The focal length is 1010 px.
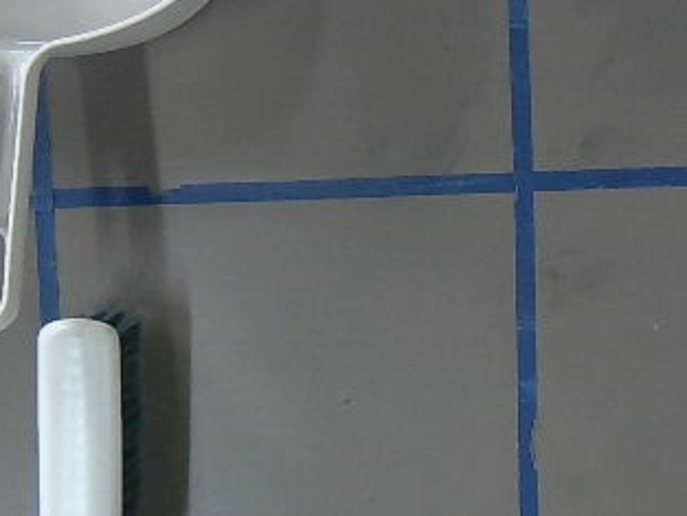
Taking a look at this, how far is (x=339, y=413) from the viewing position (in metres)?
0.520

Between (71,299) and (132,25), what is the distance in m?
0.147

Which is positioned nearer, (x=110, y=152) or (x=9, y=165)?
(x=9, y=165)

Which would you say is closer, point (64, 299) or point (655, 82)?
point (655, 82)

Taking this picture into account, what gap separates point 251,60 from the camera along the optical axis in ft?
1.709

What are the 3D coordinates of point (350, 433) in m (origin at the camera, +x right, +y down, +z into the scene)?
(0.003, 0.091, 0.520)

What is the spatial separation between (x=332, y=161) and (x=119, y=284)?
12.6cm

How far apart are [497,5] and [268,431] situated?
0.244 m

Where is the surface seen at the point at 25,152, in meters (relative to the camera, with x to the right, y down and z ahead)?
(-0.139, -0.046, 0.461)

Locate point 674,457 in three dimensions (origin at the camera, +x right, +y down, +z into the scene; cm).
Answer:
(16.9, 10.2, 50.3)

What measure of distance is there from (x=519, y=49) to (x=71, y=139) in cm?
23.0

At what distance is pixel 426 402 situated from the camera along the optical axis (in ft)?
1.691

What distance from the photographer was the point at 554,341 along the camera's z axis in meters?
0.508

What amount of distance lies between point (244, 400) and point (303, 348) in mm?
41

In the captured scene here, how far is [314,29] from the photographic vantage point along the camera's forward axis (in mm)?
517

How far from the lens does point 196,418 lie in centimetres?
52.8

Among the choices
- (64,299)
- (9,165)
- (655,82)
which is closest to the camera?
(9,165)

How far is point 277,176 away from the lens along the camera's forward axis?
0.521 m

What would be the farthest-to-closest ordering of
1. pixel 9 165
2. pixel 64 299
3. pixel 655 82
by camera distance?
1. pixel 64 299
2. pixel 655 82
3. pixel 9 165

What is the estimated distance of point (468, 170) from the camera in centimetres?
51.1

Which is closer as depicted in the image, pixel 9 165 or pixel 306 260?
pixel 9 165

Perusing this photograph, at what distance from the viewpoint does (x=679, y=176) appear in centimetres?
50.0

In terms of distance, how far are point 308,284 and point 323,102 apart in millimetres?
92
